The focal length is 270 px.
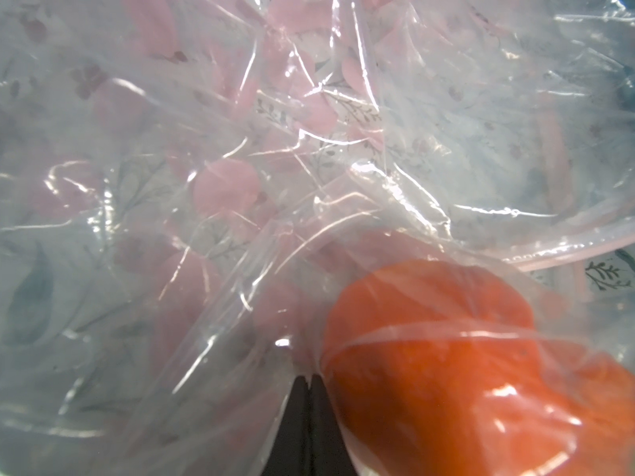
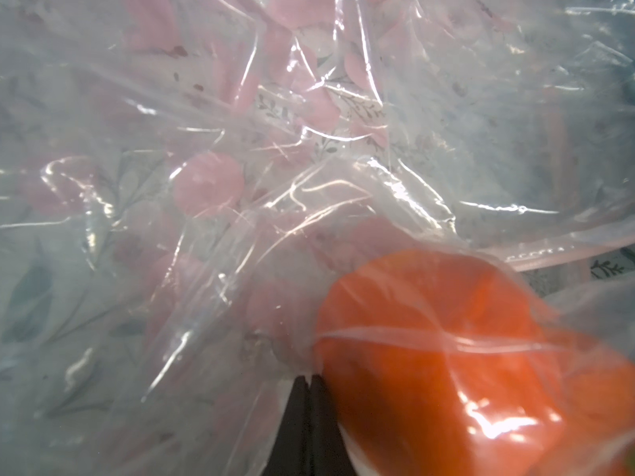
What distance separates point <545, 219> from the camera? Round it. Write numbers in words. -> Eighteen centimetres.
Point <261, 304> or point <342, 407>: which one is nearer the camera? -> Point <342, 407>.
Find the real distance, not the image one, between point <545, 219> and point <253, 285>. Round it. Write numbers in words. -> Nineteen centimetres.
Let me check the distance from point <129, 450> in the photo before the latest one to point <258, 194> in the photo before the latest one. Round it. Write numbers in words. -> Eleven centimetres.
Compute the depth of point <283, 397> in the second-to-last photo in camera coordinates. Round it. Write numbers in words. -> Eleven centimetres.
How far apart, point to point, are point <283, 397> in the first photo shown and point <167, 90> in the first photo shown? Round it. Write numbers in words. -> Fourteen centimetres.
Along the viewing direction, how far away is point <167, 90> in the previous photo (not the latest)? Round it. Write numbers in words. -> Thirteen centimetres.
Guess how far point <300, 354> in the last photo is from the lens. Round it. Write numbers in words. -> Twelve centimetres.
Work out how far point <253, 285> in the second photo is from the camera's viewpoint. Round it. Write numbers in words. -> Twelve centimetres.
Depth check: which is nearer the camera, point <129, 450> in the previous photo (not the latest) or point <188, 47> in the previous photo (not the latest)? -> Point <129, 450> in the previous photo (not the latest).
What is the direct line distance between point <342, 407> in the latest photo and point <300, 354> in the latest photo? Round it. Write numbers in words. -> Four centimetres.
